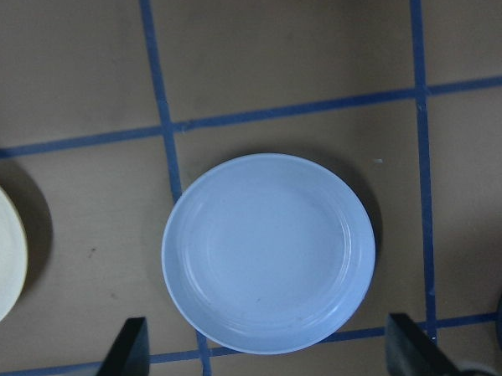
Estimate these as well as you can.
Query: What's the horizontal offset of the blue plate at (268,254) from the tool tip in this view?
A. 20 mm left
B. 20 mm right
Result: B
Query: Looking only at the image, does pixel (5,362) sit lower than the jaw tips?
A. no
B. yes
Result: B
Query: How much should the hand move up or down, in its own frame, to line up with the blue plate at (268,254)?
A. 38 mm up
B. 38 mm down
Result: B
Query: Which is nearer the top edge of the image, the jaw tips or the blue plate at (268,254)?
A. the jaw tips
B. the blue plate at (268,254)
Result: B
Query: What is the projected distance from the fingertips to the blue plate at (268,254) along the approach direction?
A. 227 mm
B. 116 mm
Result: A
